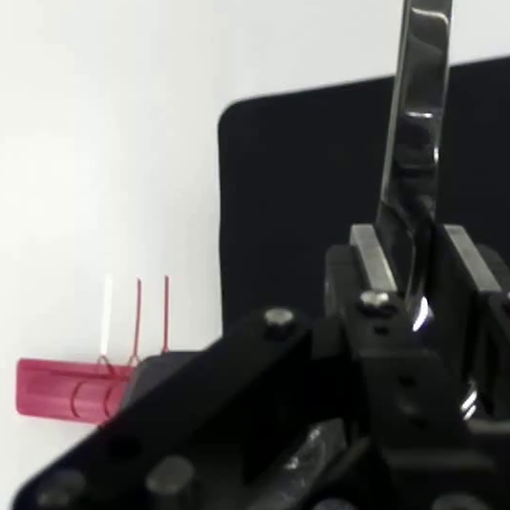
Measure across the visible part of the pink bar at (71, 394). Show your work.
Real span ≈ 4.0 cm
Endpoints: (70, 420), (74, 363)
Span in the image = √((74 − 70)² + (420 − 363)²) = 57 px
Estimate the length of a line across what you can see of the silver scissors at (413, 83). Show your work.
Real span ≈ 1.3 cm
Endpoints: (395, 82), (447, 86)
Span in the image = √((447 − 395)² + (86 − 82)²) = 52 px
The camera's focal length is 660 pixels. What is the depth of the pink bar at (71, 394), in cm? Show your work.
Depth = focal length × real span / span in the image = 660 × 4.0 / 57 = 46.3 cm
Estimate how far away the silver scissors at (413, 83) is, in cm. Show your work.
Depth = focal length × real span / span in the image = 660 × 1.3 / 52 = 16.5 cm
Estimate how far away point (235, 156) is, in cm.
45.4
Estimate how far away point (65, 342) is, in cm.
50.8
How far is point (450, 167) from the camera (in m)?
0.389
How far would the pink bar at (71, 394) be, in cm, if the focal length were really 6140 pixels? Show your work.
Depth = focal length × real span / span in the image = 6140 × 4.0 / 57 = 430.9 cm
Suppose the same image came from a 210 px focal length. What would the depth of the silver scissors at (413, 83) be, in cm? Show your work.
Depth = focal length × real span / span in the image = 210 × 1.3 / 52 = 5.2 cm
